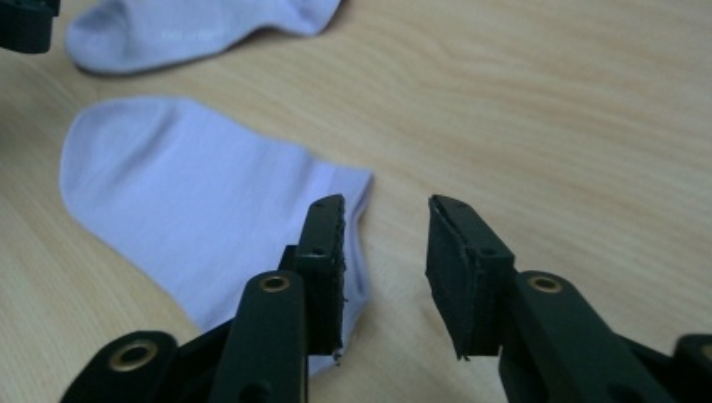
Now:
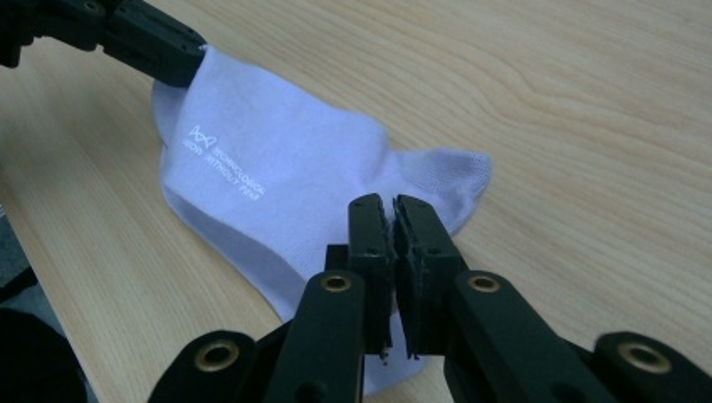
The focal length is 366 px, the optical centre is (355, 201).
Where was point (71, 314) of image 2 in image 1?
out of view
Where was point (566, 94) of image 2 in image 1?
[484, 58]
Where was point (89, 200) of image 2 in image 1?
out of view
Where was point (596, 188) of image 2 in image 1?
[516, 150]
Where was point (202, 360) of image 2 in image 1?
on the gripper
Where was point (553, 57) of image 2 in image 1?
[470, 22]
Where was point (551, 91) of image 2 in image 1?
[469, 56]
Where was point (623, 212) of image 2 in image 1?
[542, 171]
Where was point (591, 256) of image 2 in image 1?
[512, 219]
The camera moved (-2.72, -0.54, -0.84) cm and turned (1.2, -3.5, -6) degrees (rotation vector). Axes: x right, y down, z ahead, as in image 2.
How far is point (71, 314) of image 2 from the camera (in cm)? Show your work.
Match in image 1: out of view, so can't triangulate
Estimated depth ≈ 17.0 cm
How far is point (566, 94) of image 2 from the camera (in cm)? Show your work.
Match in image 1: (484, 58)
Lens distortion: small
With the camera's turn undone = (484, 58) rotated by (-1.2, 3.5, 6) degrees = (523, 79)
Disparity in x = 523 - 566 = -43 px
Pixels from centre = 523 - 355 = 168 px
Depth = (focal length · move right - pixels from centre · move ahead) / disparity = (366 · (-2.72) - 168 · (-0.84)) / (-43) = (-995.52 - (-141.12)) / (-43) = -854.4 / (-43) = 19.9 cm
